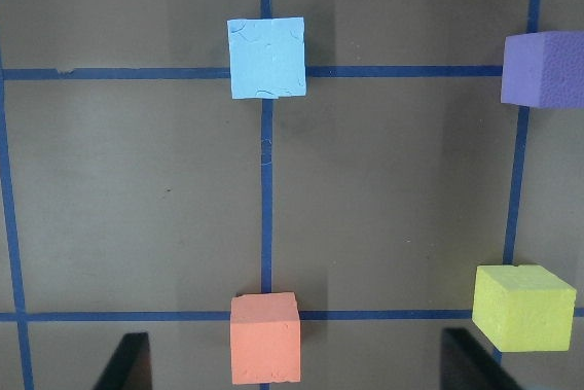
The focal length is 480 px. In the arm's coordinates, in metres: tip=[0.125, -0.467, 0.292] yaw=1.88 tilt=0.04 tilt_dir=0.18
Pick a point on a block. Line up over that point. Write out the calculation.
Block: pixel (523, 310)
Where the gripper would land: (272, 188)
Offset right in the image ~ 0.219 m
Offset up in the image ~ -0.104 m
Image right, in the arm's axes = (cos(yaw), sin(yaw)) = (cos(1.88), sin(1.88)) = (-0.304, 0.953)
Image up, in the arm's axes = (-sin(yaw), cos(yaw)) = (-0.953, -0.304)
Move = offset right * image right + offset up * image up = 0.219 * (-0.304, 0.953) + (-0.104) * (-0.953, -0.304) = (0.033, 0.240) m
Goal = tip + move = (0.125, -0.467) + (0.033, 0.240) = (0.158, -0.227) m
Length of the move = sqrt(0.033**2 + 0.240**2) = 0.242 m
Lined up before the move (within 0.02 m)? 0.242 >= 0.02, so no
